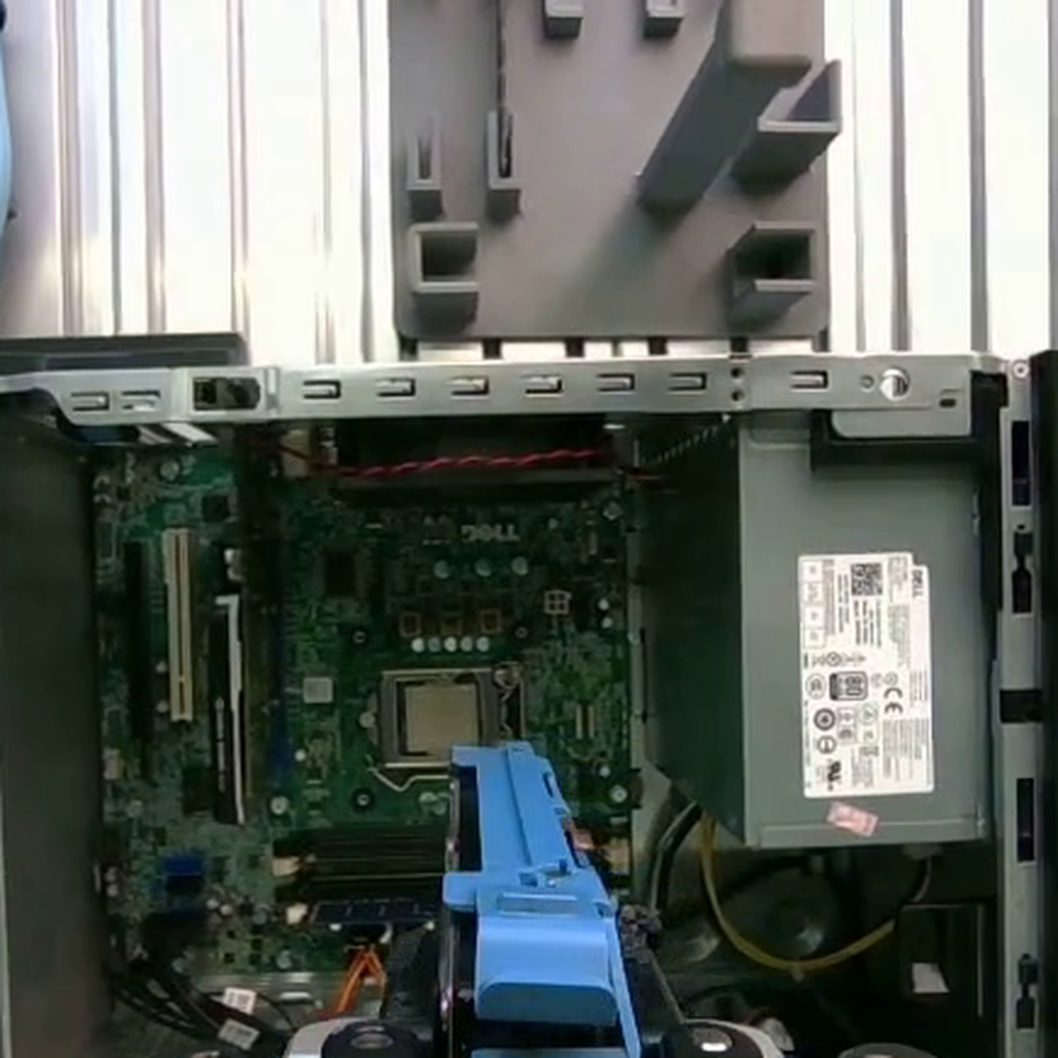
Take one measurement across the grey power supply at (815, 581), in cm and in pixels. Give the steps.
True size ≈ 13.7 cm
Edge pixels: (810, 415), (825, 845)
Size in pixels = sqrt((825 - 810)^2 + (845 - 415)^2) = 430 px
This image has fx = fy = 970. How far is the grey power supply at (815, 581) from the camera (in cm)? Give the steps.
Depth = focal length * true size / size in pixels = 970 * 13.7 / 430 = 30.9 cm
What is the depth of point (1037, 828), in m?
0.299
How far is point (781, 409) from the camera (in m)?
0.292
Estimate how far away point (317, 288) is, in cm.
45.3
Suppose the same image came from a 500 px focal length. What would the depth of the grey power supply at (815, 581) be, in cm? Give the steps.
Depth = focal length * true size / size in pixels = 500 * 13.7 / 430 = 15.9 cm
